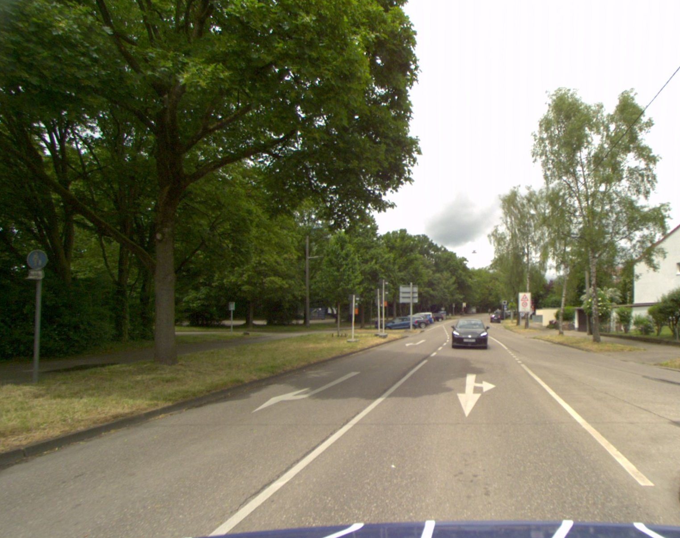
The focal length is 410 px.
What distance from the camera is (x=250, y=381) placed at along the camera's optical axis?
10476mm

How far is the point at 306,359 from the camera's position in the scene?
1433 cm

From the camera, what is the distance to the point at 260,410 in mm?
7974

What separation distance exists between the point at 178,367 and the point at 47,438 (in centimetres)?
566

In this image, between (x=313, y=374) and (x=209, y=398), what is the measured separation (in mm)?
4056

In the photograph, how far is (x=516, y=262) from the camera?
41.1 meters

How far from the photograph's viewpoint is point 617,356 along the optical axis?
15.0 metres

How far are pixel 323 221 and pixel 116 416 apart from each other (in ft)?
27.1

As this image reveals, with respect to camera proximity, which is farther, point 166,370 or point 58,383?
point 166,370

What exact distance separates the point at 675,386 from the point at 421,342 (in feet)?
52.7

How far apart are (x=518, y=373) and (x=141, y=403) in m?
9.07

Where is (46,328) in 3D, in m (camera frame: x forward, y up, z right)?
(16.06, -2.13, -9.42)

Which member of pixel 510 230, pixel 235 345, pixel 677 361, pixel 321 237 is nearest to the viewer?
pixel 677 361

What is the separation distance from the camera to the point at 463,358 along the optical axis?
49.5ft

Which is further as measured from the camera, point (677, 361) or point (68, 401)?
point (677, 361)

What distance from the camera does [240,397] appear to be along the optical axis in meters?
9.50

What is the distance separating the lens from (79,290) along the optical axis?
1756 centimetres

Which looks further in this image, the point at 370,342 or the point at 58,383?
the point at 370,342

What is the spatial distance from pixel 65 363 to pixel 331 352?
28.0ft

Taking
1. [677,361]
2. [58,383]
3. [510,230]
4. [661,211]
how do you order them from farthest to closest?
[510,230]
[661,211]
[677,361]
[58,383]

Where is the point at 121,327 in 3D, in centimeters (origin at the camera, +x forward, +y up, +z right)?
(2011, -270, -906)

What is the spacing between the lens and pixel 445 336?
28895 mm

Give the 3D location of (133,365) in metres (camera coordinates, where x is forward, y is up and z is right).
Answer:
(14.47, -3.15, -6.26)
